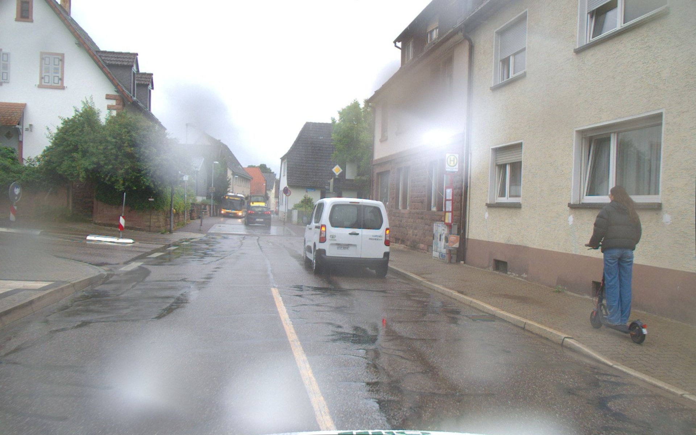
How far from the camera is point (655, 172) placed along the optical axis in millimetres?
9938

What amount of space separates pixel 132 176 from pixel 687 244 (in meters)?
23.2

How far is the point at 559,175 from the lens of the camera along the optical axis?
1196 cm

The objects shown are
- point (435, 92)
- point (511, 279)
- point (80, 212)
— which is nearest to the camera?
point (511, 279)

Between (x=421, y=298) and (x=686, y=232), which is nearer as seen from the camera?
(x=686, y=232)

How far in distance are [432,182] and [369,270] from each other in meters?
7.59

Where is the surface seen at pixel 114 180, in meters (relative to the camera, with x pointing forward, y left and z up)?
(25.74, 10.52, 1.39)

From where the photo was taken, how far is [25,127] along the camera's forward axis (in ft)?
93.0

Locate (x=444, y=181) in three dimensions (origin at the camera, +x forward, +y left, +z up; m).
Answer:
(19.32, -3.00, 1.01)

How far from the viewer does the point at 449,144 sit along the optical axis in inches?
723

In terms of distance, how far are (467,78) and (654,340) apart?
11.4 metres

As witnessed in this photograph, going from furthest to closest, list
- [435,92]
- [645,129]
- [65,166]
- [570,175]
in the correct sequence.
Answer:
[65,166] > [435,92] > [570,175] > [645,129]

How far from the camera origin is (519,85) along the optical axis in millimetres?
13813

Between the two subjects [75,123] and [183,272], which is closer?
[183,272]

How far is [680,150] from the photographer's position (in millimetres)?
8664

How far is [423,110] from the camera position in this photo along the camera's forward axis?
21.3 meters

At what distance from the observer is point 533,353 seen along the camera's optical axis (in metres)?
12.7

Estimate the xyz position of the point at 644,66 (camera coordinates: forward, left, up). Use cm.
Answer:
(951, -472, 229)

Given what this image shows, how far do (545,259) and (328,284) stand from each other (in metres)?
4.78

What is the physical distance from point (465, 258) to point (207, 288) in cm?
819

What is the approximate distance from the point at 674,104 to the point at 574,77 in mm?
2932

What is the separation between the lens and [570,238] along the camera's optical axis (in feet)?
37.7

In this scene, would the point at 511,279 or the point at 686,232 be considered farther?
the point at 511,279
